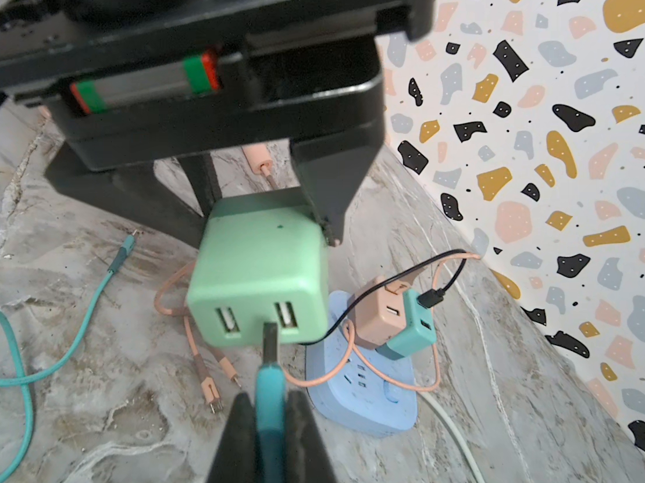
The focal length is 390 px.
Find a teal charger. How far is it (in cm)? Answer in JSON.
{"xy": [413, 339], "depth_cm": 31.1}
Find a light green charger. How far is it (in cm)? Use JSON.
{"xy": [258, 281], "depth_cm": 11.0}
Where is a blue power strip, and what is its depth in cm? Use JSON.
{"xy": [355, 400], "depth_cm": 29.7}
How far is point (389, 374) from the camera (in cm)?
32.7
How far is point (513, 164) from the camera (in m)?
0.582
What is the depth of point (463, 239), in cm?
60.6
